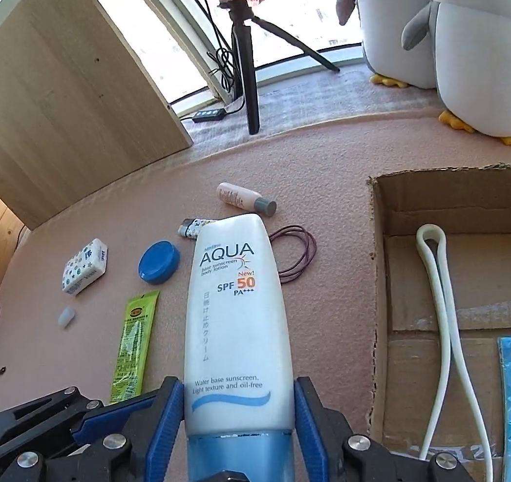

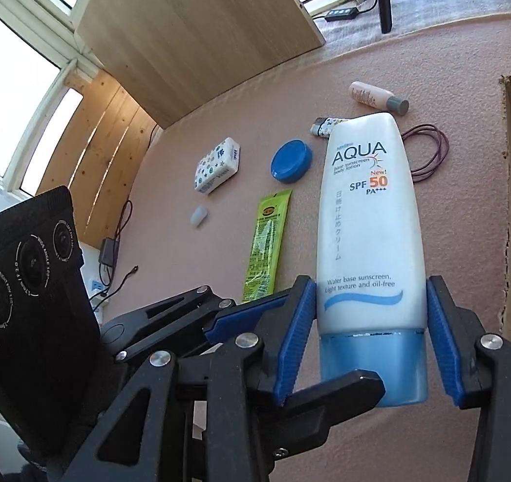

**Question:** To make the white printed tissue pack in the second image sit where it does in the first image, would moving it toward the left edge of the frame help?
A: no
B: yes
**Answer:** B

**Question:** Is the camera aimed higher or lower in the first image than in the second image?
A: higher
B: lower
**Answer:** A

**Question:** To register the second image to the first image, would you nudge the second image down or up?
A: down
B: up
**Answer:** A

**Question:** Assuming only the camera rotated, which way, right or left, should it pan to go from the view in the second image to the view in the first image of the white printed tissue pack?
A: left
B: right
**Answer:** B

